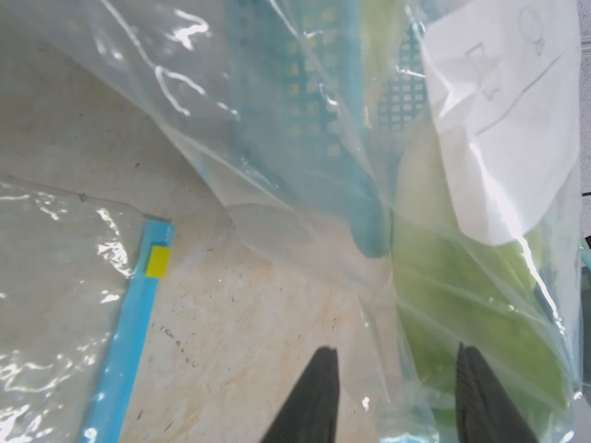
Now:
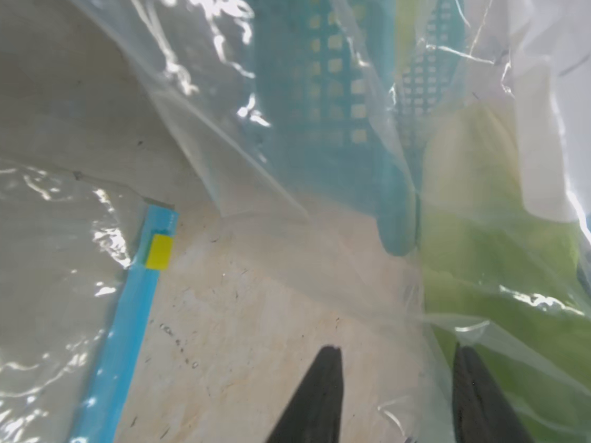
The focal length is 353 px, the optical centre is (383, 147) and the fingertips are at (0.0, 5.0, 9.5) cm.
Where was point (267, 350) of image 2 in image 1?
[265, 349]
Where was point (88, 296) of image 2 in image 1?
[95, 303]
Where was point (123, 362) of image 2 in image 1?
[128, 362]
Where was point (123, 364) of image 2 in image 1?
[128, 363]
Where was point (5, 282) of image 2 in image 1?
[23, 292]
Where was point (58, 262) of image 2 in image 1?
[67, 274]
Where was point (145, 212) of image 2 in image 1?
[144, 226]
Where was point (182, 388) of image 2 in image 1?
[183, 385]
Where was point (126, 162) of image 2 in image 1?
[125, 183]
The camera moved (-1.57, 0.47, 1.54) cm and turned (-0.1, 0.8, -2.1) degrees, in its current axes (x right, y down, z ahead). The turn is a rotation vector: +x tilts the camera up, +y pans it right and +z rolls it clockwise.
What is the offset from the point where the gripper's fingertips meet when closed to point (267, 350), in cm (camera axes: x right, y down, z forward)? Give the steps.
In image 1: (265, 349)
Lens distortion: small
Without the rotation = (265, 349) rotated by (0.1, -0.8, 2.1) degrees = (252, 345)
Shift in x = 252 - 267 = -15 px
Pixels from centre = 252 - 383 = -131 px
Depth = (focal length * move right - pixels from centre * move ahead) / shift = (353 * (-1.57) - (-131) * 1.54) / (-15) = (-554.21 - (-201.74)) / (-15) = -352.47 / (-15) = 23.5 cm
Right of the camera ~ -7.8 cm
Down from the camera ~ 12.6 cm
From the fingertips = (right, down, depth) - fingertips = (-7.8, 12.6, 23.5) - (0.0, 5.0, 9.5) = (-7.8, 7.6, 14.0) cm
Between the fingers? no
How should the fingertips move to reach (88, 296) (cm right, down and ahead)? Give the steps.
In image 1: (95, 303)
Lens distortion: small
Without the rotation = (95, 303) rotated by (0.1, -0.8, 2.1) degrees = (81, 293)
Shift in x = 81 - 88 = -7 px, too small to triangulate
Depth by eye ~ 12.9 cm
Right of the camera ~ -10.9 cm
Down from the camera ~ 5.1 cm
From the fingertips = (right, down, depth) - fingertips = (-10.9, 5.1, 12.9) - (0.0, 5.0, 9.5) = (-10.9, 0.1, 3.4) cm
Between the fingers? no
